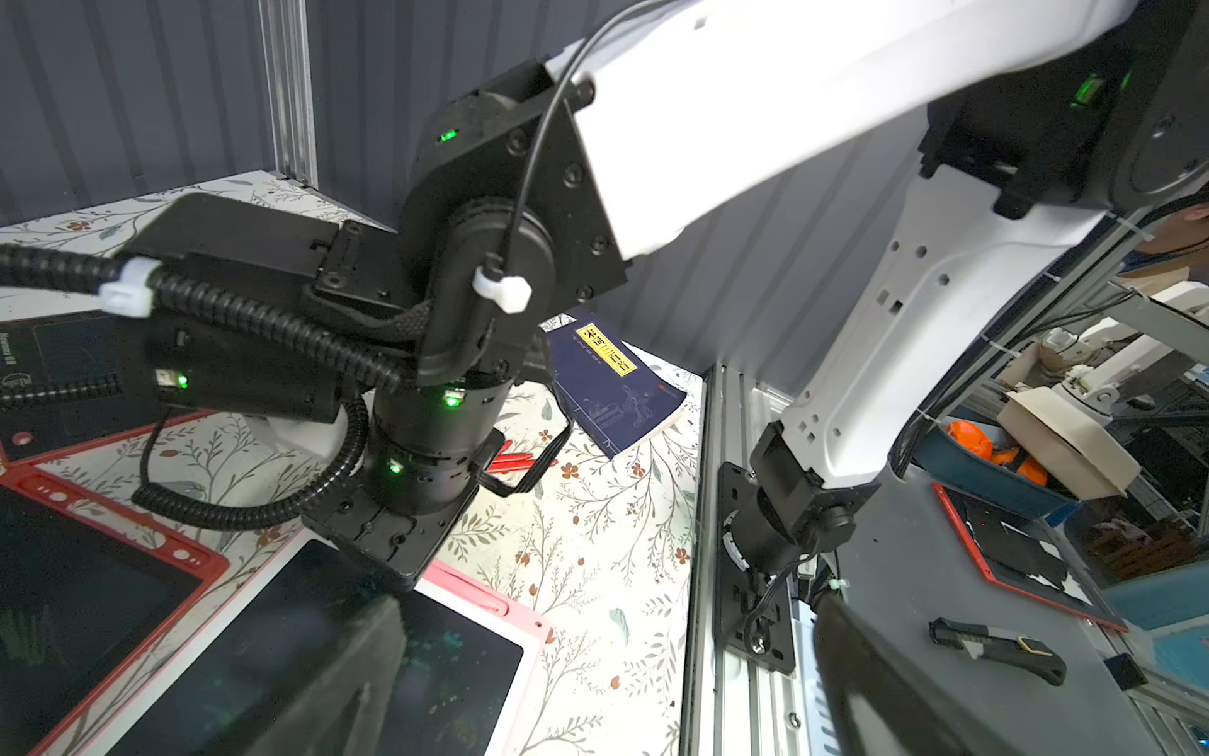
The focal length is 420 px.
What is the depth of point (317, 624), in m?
0.262
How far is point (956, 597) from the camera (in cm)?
48.0
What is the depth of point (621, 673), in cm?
30.6
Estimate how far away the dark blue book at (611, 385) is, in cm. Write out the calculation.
Physical size ≈ 18.0 cm
Opposite edges: (561, 327), (653, 433)
Size in pixels = √((653 − 561)² + (433 − 327)²) = 140 px
Distance from the camera = focal length × physical size ÷ size in pixels = 420 × 18.0 ÷ 140 = 54.0 cm
